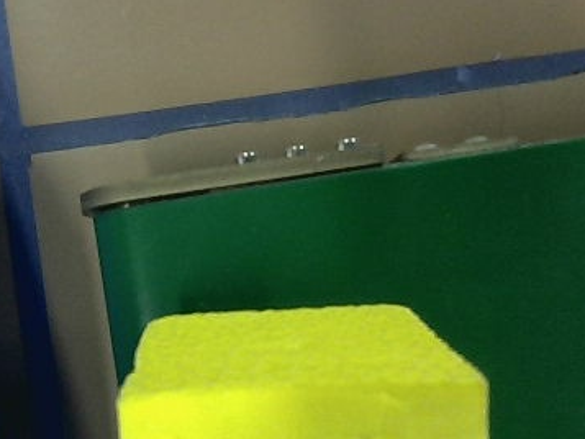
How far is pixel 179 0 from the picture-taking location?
0.917 ft

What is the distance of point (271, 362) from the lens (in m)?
0.135

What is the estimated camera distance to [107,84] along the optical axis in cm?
27.2

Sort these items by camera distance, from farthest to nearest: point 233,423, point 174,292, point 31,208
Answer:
point 31,208
point 174,292
point 233,423

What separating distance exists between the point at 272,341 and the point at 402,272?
2.84 inches

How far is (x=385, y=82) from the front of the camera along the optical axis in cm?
28.5

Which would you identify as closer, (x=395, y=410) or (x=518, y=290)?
(x=395, y=410)

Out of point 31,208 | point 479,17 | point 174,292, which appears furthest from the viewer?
point 479,17

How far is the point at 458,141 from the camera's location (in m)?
0.285

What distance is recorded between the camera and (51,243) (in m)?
0.263

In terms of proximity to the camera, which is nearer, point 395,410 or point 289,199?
point 395,410

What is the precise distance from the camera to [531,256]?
214mm

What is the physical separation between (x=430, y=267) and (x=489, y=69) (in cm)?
11.1

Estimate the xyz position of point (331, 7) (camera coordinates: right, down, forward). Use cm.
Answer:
(1.4, -7.8, 28.6)

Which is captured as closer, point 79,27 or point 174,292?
point 174,292

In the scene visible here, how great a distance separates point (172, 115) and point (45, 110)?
1.80 inches

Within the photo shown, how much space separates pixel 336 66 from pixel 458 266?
0.340 feet

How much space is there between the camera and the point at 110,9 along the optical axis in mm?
276

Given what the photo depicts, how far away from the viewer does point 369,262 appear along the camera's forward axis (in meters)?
0.209

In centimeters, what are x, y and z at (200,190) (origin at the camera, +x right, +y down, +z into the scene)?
(-2.6, -0.8, 21.0)

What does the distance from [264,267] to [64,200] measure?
97 millimetres

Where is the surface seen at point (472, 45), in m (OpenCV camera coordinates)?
(0.066, -0.064, 0.290)

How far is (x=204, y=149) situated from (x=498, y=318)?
0.120 meters
